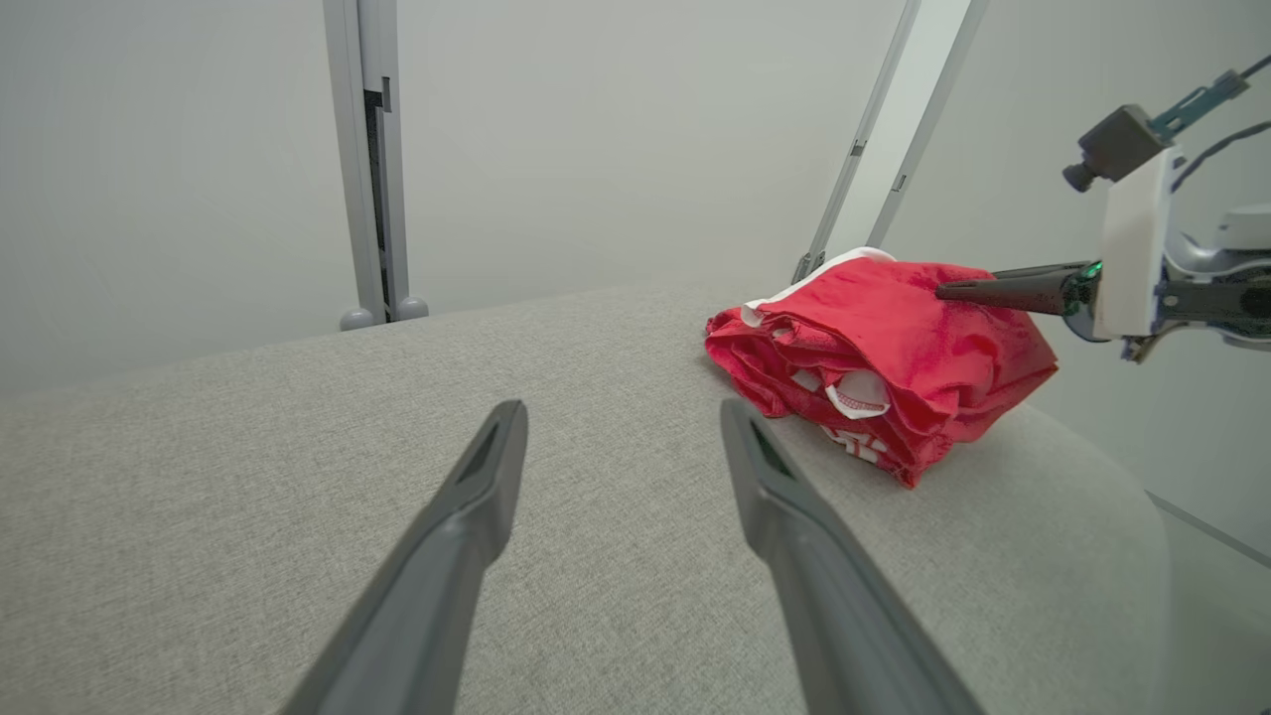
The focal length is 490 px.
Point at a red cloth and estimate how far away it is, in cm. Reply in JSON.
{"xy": [959, 356], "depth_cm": 29.9}
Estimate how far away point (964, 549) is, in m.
0.269
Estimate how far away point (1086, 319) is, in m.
0.261
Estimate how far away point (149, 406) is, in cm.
24.8
